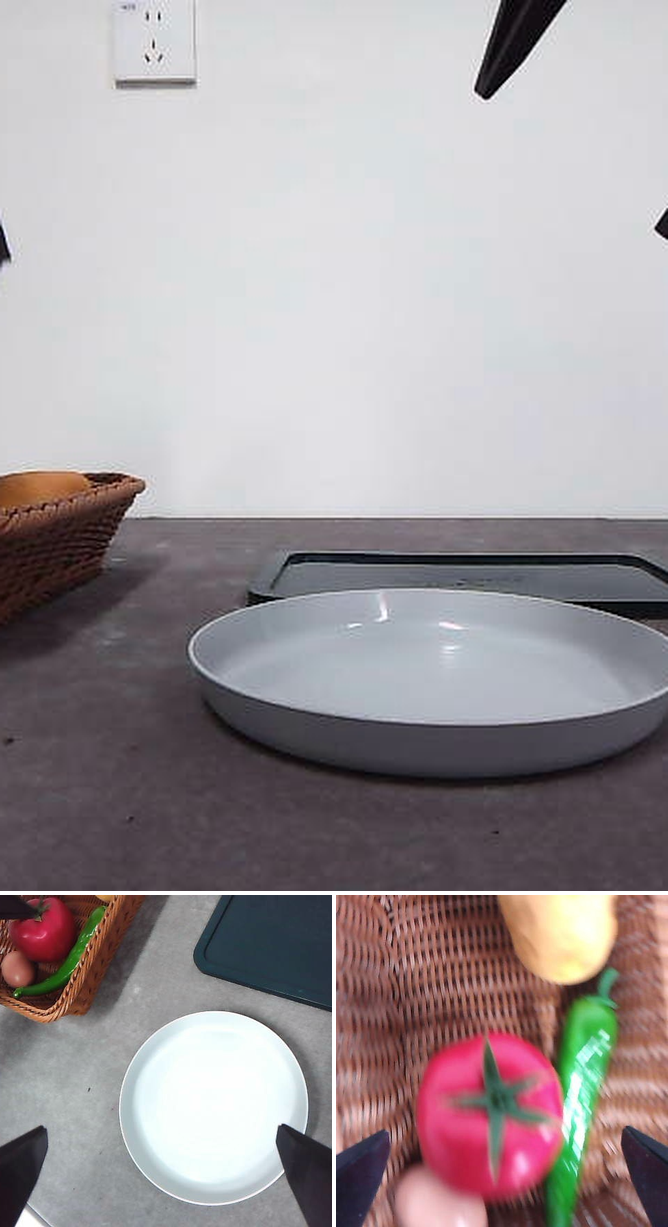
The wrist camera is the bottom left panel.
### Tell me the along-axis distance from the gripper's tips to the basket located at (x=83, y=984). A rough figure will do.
28cm.

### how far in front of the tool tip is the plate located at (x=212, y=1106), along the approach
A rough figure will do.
17cm.

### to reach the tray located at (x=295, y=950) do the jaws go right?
Yes.

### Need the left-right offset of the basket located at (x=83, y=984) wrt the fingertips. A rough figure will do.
9cm to the left.

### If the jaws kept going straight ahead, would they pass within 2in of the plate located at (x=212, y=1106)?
No.

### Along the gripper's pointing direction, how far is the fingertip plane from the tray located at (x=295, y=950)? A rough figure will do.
23cm.

